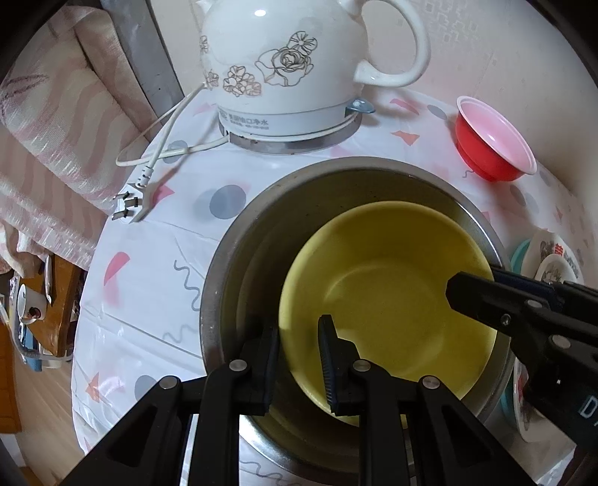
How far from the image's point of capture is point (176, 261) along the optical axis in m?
0.16

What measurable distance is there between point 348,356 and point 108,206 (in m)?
0.42

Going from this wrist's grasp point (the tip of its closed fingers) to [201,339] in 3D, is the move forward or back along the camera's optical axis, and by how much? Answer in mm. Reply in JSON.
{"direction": "back", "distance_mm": 37}

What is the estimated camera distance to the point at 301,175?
11.9cm

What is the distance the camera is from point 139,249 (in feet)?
0.54

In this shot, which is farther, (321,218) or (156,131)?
(156,131)

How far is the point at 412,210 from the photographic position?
0.11 m

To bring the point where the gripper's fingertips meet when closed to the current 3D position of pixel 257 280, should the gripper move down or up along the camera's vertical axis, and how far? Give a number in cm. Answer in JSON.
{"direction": "up", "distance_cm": 2.4}

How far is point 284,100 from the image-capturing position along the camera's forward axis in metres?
0.14

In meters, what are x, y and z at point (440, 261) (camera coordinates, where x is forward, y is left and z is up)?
(0.122, -0.089, -0.001)

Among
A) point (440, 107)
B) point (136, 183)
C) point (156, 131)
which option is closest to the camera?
point (136, 183)

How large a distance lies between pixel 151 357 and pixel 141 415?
0.364 ft

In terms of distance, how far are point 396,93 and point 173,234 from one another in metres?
0.31

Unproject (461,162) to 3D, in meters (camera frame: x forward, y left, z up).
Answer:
(0.185, -0.179, 0.106)

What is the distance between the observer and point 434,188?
0.376 ft

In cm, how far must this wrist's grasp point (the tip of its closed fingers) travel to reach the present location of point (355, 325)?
3.7

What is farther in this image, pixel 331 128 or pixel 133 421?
pixel 331 128

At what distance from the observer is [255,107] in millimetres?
146

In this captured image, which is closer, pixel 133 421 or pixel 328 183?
pixel 133 421

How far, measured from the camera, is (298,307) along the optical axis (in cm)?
10.8

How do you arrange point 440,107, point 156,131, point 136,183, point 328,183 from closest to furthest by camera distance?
point 328,183, point 136,183, point 440,107, point 156,131

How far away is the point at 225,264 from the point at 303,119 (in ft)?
0.43

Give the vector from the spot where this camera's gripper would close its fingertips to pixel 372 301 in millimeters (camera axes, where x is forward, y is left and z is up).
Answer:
(7, -47, 9)

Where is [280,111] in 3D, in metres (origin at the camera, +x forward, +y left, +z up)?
(0.149, 0.013, 0.113)

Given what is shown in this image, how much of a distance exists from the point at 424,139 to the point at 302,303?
0.711 feet

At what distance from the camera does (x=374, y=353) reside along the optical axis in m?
0.13

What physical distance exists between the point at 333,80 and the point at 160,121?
13.04 inches
